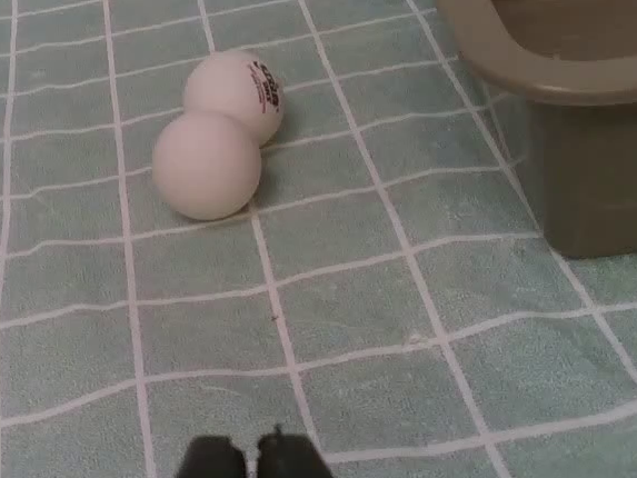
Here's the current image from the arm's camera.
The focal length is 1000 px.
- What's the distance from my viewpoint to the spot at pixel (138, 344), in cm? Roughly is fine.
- About 32cm from the camera.
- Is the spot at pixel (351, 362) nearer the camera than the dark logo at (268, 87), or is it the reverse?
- The spot at pixel (351, 362) sits closer.
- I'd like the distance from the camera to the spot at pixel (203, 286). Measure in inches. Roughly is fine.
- The spot at pixel (203, 286) sits about 13in away.
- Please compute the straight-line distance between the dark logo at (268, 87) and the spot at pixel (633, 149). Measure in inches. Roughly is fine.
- Somewhere around 6in.
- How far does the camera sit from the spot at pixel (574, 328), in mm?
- The spot at pixel (574, 328) sits about 314mm away.
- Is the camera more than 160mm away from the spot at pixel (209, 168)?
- yes
